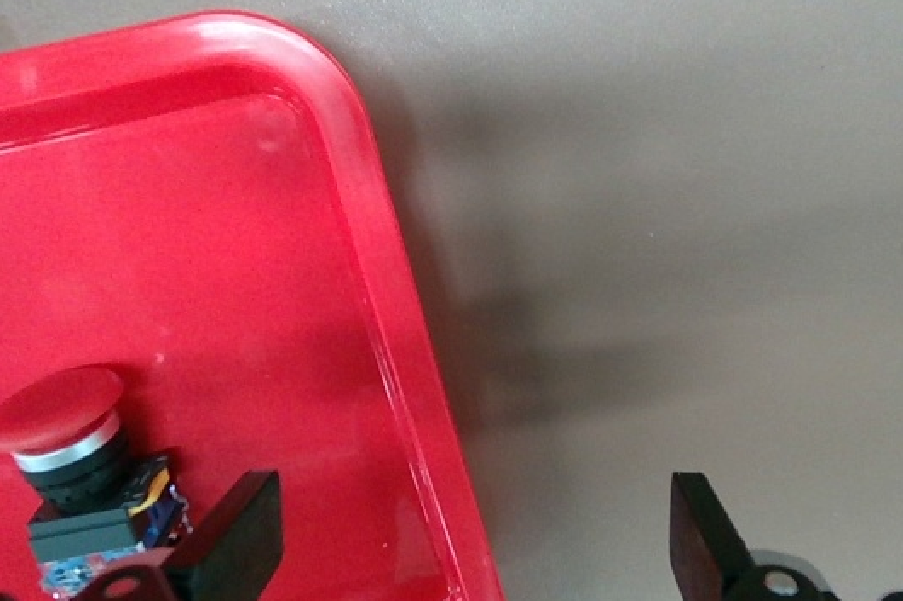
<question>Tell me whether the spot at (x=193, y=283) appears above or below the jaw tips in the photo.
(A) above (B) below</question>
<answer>A</answer>
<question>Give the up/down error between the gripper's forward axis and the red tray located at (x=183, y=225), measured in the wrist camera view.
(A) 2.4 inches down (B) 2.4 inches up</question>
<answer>B</answer>
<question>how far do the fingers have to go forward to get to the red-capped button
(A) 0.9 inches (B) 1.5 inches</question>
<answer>B</answer>
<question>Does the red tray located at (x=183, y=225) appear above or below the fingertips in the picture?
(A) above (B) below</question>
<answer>A</answer>
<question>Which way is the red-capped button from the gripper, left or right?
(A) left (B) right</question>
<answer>A</answer>
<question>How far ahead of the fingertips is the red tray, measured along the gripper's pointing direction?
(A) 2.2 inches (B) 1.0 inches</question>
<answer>A</answer>
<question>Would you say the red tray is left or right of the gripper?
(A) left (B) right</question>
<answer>A</answer>
